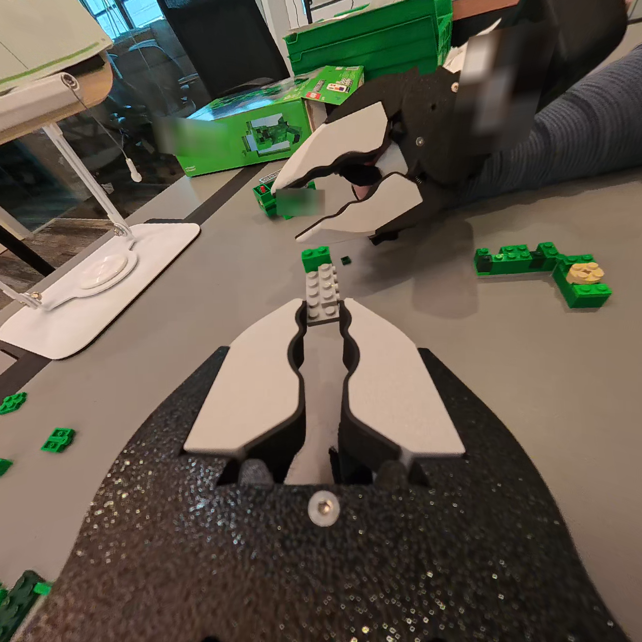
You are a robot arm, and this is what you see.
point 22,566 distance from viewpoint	0.15 meters
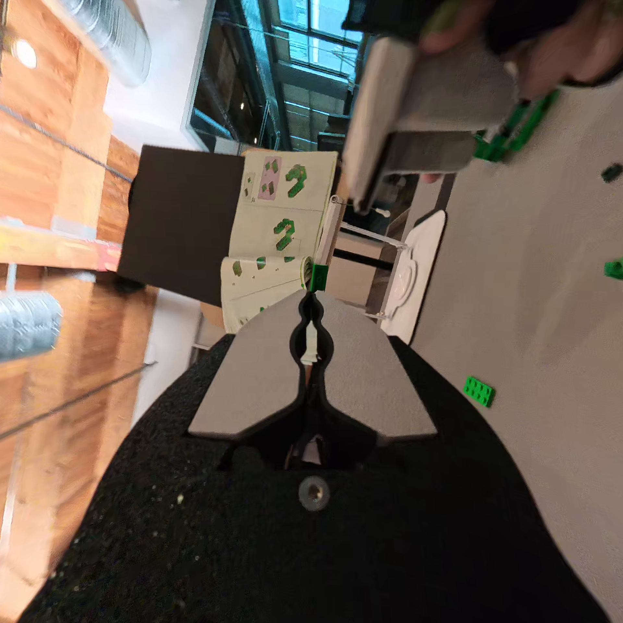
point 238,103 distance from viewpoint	4.49 meters
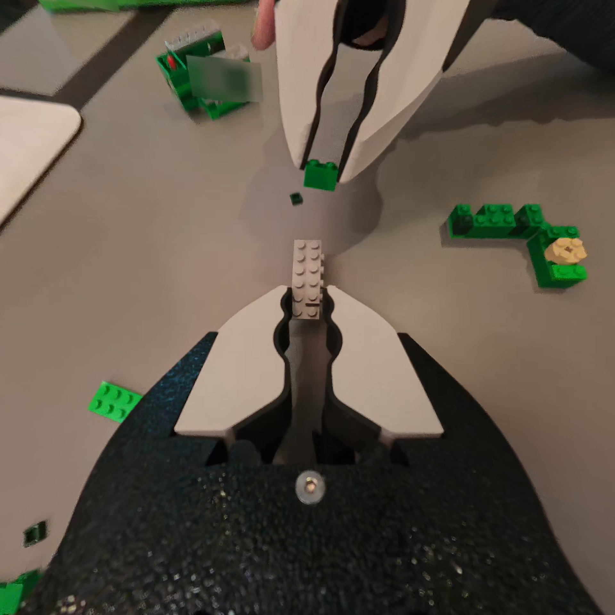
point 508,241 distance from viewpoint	0.17 meters
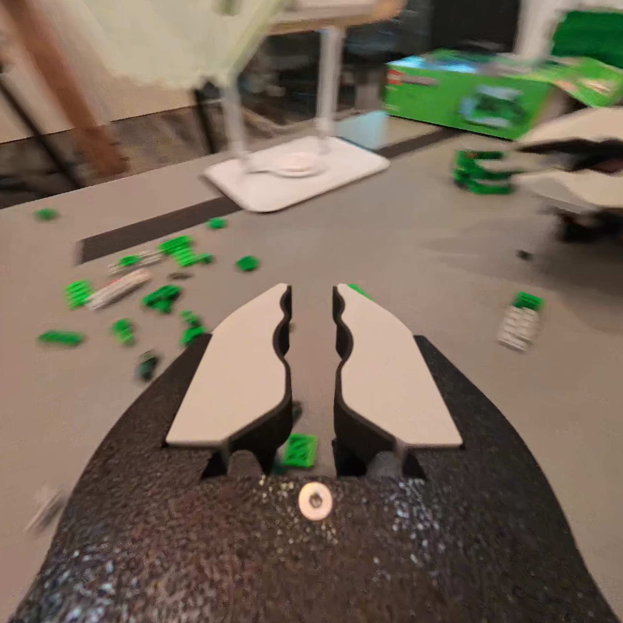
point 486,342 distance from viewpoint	0.21 meters
